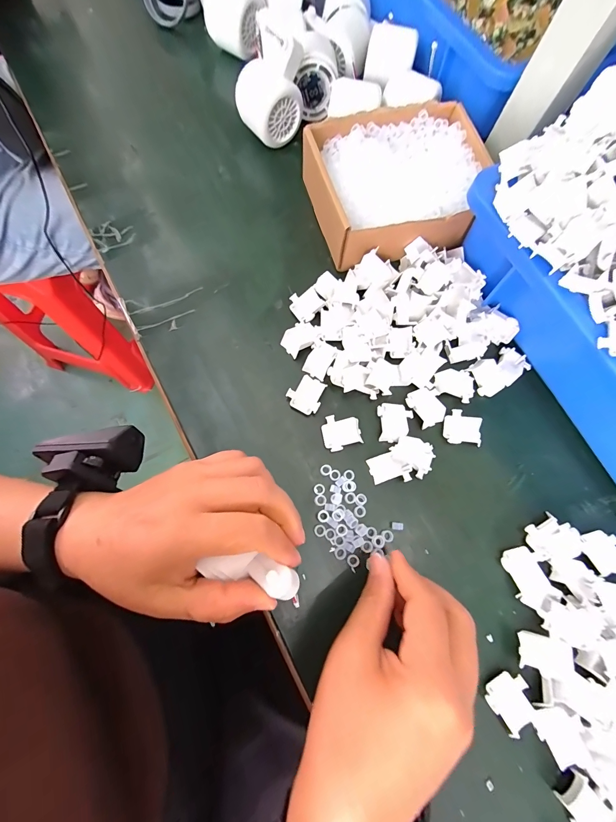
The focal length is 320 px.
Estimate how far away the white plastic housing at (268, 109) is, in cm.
35.0
